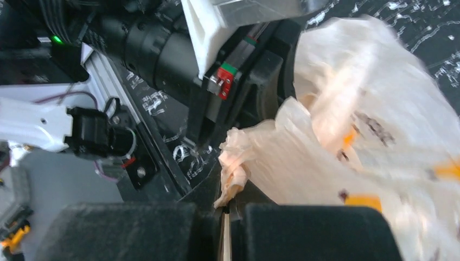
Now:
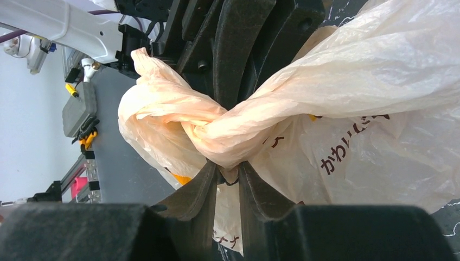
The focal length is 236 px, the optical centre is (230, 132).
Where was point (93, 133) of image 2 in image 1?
[24, 228]
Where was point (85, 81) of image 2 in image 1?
[14, 165]
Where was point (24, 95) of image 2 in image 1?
out of view
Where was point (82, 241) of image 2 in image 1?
on the gripper
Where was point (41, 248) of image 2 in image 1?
on the gripper
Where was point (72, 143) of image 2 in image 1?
out of view
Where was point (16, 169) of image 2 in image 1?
out of view
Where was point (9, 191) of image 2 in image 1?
out of view
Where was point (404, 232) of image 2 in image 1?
on the gripper
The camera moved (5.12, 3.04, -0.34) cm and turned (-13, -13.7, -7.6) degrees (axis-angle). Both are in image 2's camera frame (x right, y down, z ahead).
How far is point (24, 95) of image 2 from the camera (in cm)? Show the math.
Same point in image 1: out of view, so can't triangulate
Depth by eye ≈ 112.4 cm
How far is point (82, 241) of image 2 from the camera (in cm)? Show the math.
Same point in image 1: it moves with the camera, so can't triangulate
Depth by eye ≈ 3.1 cm
